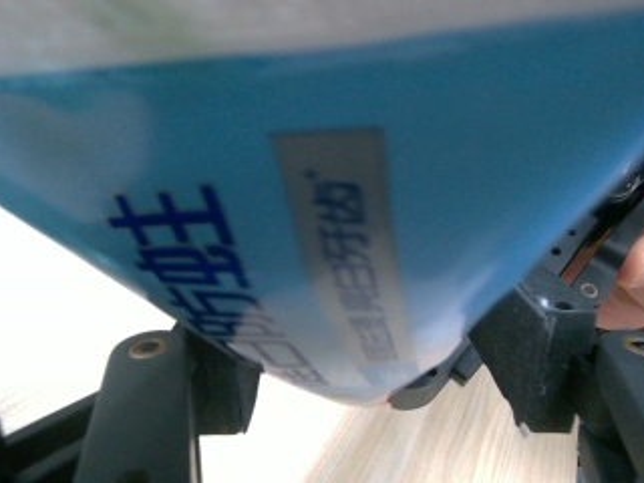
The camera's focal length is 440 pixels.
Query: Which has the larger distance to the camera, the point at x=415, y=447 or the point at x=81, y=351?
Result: point at x=415, y=447
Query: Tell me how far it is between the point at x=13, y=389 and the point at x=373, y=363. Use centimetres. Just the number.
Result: 19.4
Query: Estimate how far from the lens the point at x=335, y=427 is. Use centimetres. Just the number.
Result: 24.6
